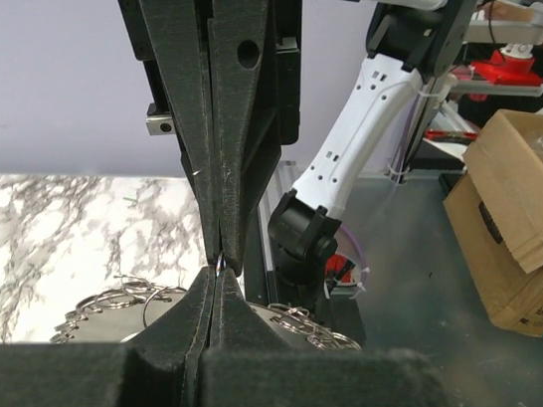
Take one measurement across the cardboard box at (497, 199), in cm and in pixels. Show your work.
Actual span ≈ 32.6 cm
Edges: (497, 113), (497, 325)
Apparent span = 325 − 113 = 212 px
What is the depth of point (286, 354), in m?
0.033
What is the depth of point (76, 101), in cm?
70.4
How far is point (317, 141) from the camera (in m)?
0.787
